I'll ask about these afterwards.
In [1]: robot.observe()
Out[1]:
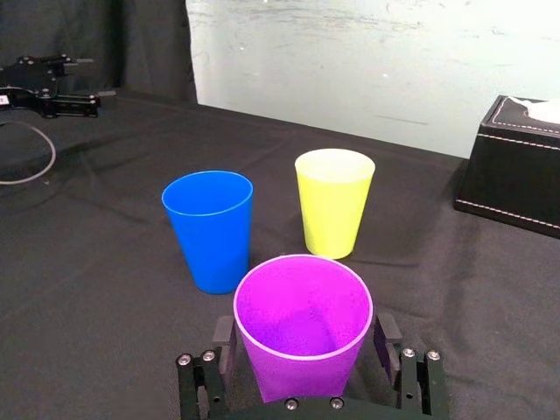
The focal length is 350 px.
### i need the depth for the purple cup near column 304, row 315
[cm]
20.6 centimetres

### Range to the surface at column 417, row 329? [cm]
24.3 centimetres

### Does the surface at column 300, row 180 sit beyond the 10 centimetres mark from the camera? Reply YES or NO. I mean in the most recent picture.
YES

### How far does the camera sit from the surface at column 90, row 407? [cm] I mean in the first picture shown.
20.0 centimetres

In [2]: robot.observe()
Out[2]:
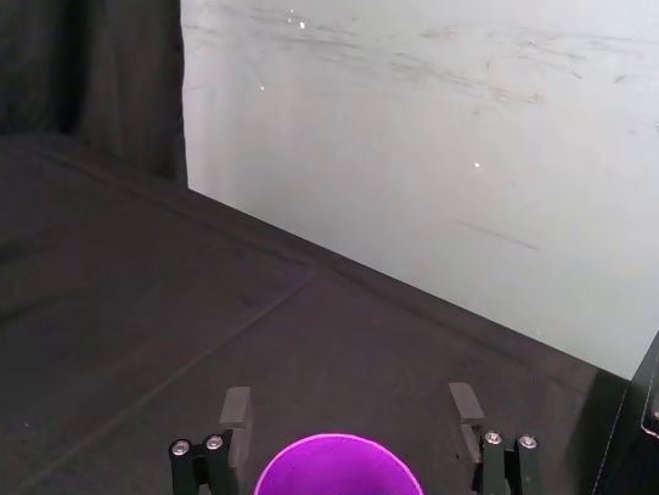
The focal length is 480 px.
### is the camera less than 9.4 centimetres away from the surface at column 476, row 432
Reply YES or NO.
NO

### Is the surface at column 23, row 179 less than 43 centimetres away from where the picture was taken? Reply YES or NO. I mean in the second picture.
NO

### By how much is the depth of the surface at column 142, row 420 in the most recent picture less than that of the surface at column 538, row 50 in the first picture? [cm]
27.0 centimetres

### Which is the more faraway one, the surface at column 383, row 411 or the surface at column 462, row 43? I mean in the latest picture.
the surface at column 462, row 43

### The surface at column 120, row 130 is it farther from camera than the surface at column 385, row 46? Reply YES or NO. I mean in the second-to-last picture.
NO

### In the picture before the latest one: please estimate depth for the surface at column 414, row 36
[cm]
67.2 centimetres

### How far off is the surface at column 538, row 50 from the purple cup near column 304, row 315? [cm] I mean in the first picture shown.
65.4 centimetres

